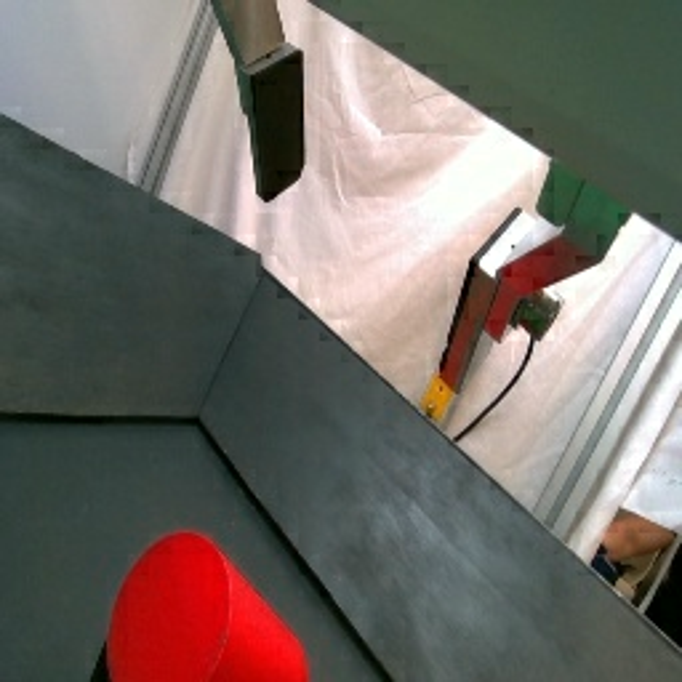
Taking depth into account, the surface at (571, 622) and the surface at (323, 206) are 24 inches apart.
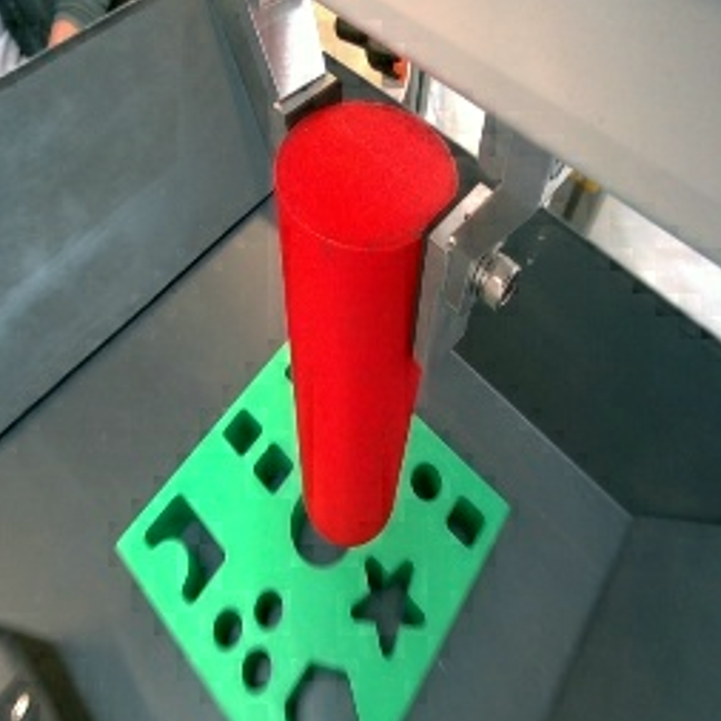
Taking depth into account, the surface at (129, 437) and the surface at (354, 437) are 14 inches apart.
